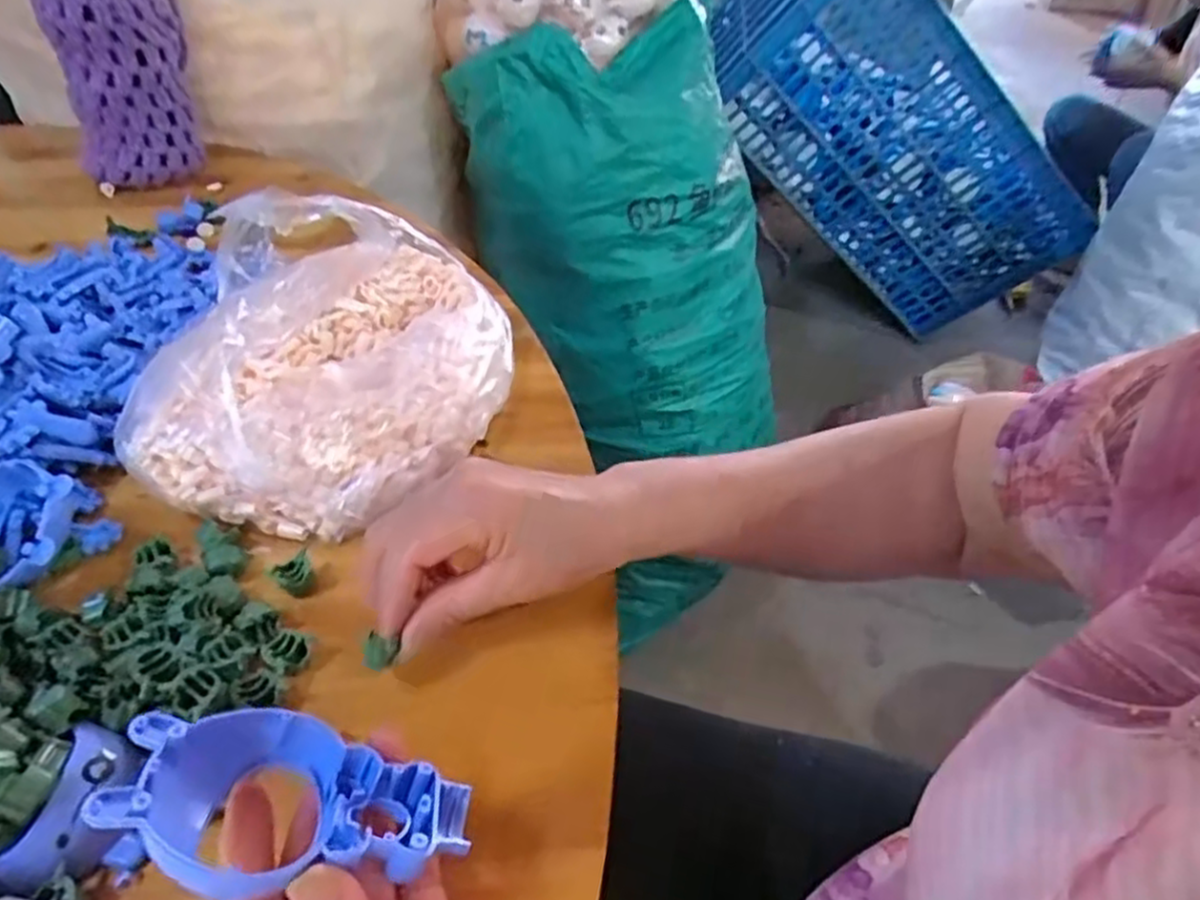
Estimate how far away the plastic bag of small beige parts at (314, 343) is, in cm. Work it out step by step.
Endpoints: (389, 213), (236, 524)
Real size ~ 19.3 cm
Apparent size = sqrt((389 - 236)**2 + (524 - 213)**2) = 347 px
Focal length ~ 740 px
Distance from the camera = focal length * real size / apparent size = 740 * 19.3 / 347 = 41.2 cm
